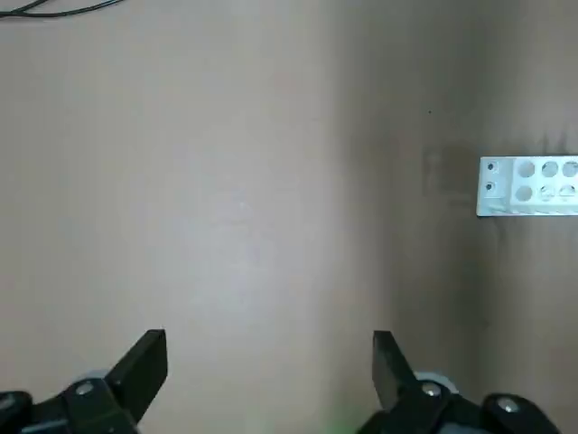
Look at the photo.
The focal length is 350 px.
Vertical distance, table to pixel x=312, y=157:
0.000 metres
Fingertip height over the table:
0.457 metres
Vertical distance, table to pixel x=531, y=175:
0.095 metres
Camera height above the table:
0.600 metres
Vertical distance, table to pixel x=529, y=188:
0.093 metres
